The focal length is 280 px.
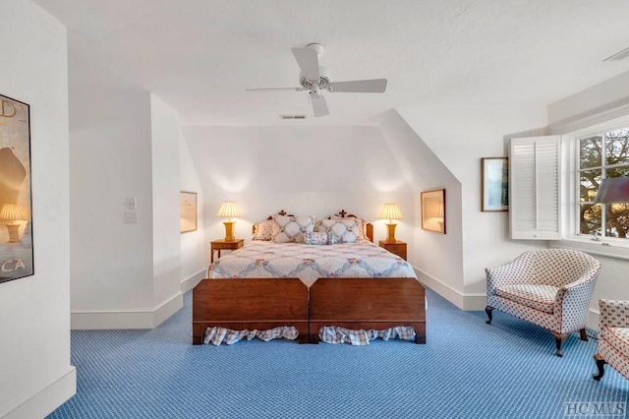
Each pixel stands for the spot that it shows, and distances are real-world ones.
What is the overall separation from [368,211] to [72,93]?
4.12 meters

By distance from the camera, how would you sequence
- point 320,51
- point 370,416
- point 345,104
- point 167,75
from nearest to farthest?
point 370,416 → point 320,51 → point 167,75 → point 345,104

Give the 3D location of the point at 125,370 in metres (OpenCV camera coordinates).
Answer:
(-1.48, 1.26, 2.21)

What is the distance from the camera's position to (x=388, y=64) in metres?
2.39

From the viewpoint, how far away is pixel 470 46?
2.13 metres

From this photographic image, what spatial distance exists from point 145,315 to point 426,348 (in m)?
2.80

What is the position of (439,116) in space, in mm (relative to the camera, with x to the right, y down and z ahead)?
(1515, -1123, 3402)

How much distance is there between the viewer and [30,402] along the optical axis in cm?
162

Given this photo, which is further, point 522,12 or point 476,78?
point 476,78

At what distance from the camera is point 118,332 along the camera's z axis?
112 inches

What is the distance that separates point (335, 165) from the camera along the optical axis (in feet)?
15.1

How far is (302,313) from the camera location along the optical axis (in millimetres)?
2607

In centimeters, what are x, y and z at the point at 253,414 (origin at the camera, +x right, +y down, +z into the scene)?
(-38, 126, 173)

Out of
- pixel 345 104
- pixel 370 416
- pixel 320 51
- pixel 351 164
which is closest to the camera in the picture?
pixel 370 416

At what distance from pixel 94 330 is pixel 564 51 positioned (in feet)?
16.3

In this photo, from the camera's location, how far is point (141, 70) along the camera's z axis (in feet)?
8.02

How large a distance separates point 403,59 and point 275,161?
2.63m

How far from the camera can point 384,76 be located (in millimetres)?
2602

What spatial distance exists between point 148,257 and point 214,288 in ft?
2.94

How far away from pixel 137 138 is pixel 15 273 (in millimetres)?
1743

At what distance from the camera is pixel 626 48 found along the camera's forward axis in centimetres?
217

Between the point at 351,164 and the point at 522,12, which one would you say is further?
the point at 351,164

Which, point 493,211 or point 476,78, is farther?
point 493,211
